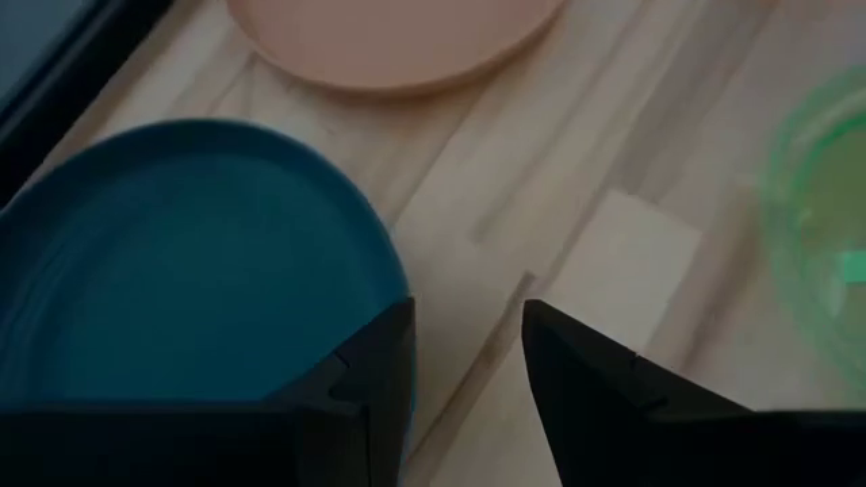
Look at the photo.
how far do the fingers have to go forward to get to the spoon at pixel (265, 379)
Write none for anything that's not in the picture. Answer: none
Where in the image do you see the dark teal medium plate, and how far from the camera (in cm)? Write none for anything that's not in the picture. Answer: (176, 257), 19.2 cm
